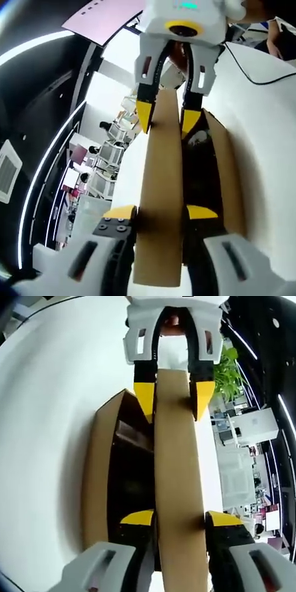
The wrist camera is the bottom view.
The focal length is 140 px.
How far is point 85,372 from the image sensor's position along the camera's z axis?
270mm

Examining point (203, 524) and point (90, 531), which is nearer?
point (203, 524)

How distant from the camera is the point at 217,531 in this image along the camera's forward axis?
0.065 meters

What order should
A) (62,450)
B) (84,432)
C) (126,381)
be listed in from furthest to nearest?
(126,381) → (84,432) → (62,450)

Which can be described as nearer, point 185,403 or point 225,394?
point 185,403

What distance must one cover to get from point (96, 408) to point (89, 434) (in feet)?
0.204

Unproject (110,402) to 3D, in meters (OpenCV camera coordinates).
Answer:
(-0.068, -0.074, 0.237)

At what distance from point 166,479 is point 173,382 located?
0.118m

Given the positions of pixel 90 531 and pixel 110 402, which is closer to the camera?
pixel 90 531

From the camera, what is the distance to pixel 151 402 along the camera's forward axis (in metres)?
0.139

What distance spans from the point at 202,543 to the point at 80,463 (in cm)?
22.3

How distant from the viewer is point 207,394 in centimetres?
13.2

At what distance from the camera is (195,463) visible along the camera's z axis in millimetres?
116

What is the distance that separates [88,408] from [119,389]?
11.8 cm

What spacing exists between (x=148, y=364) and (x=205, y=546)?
0.171 metres

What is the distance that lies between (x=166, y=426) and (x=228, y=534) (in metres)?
0.109

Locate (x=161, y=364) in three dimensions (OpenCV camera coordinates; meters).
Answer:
(0.047, -0.368, 0.577)

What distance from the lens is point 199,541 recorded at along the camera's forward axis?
0.087 meters

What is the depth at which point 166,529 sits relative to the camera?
0.096 meters

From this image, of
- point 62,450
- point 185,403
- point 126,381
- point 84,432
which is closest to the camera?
point 185,403

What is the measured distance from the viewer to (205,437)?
850mm

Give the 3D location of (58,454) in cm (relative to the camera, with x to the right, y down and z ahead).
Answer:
(-15.4, 1.6, 20.2)

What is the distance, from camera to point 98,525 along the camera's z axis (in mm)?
154
